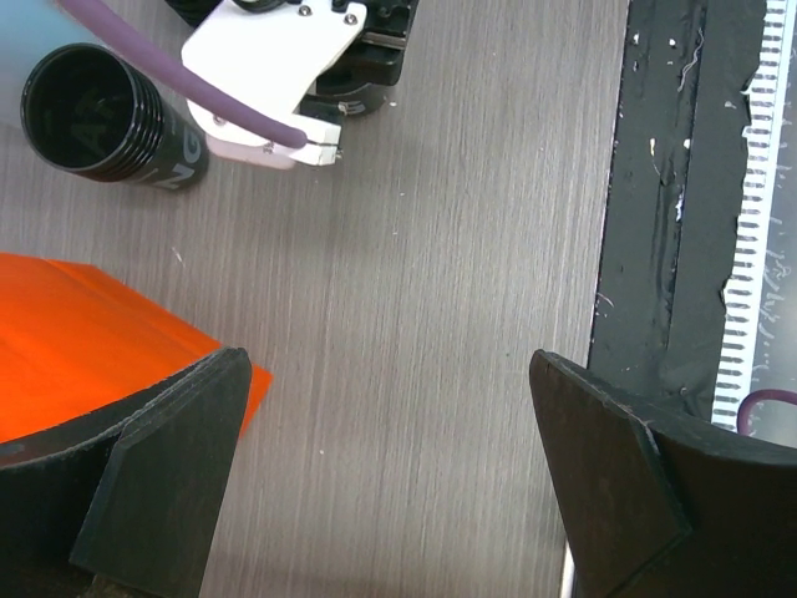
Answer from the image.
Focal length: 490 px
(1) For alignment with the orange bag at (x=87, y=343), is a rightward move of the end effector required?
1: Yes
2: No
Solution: 2
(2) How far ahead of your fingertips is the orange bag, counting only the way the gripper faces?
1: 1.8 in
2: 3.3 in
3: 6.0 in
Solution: 2
